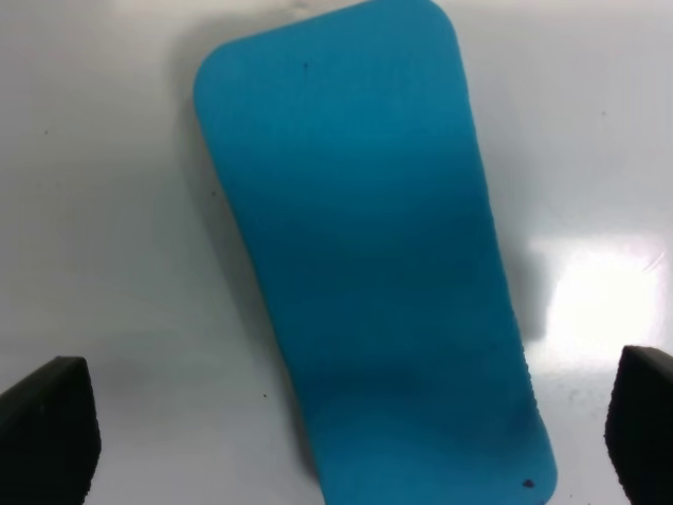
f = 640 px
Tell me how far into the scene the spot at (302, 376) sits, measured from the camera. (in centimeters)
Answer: 14.8
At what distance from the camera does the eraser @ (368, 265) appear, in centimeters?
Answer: 14.3
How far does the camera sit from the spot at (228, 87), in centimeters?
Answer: 13.6
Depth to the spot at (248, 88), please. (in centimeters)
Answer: 13.6
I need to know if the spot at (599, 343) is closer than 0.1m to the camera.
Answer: No.
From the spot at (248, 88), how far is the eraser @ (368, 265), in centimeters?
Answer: 4.6
